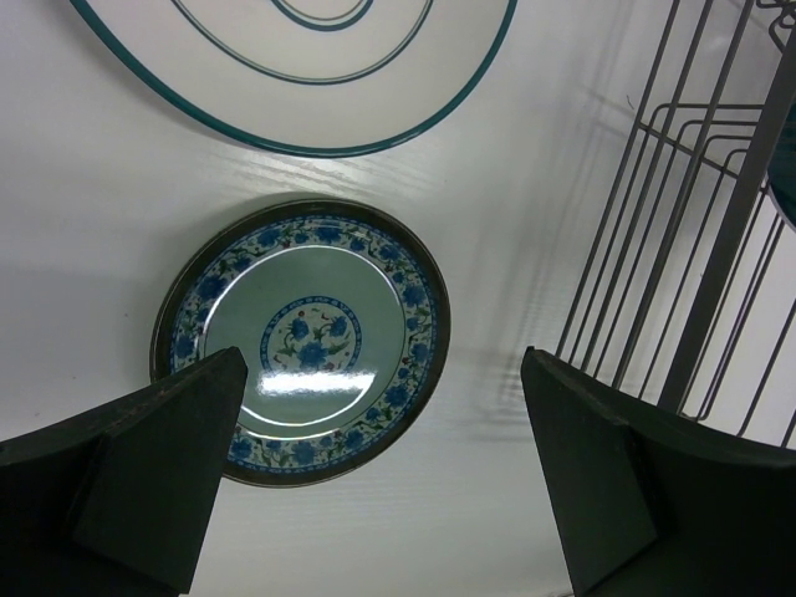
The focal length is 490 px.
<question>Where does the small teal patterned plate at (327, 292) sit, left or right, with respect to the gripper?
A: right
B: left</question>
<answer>B</answer>
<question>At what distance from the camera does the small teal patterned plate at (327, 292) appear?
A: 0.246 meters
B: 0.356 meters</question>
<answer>A</answer>
